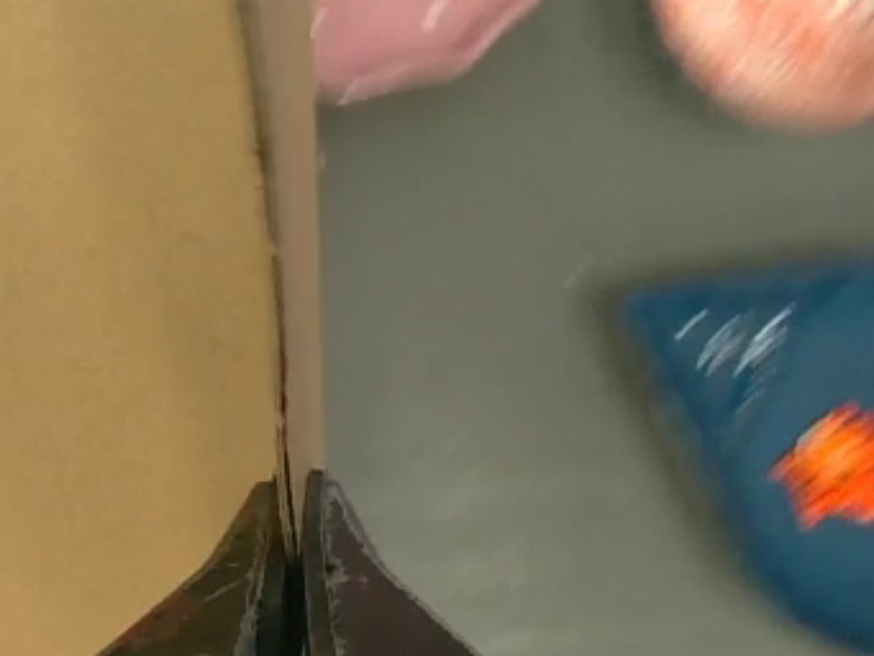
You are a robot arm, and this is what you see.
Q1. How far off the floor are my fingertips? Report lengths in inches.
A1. 10.7

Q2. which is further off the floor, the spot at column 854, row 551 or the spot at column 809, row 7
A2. spot at column 809, row 7

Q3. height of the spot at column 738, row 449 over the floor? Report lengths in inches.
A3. 0.6

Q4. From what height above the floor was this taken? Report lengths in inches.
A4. 16.6

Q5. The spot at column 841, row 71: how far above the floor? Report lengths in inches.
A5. 2.2

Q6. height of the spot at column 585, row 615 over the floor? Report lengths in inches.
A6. 0.0

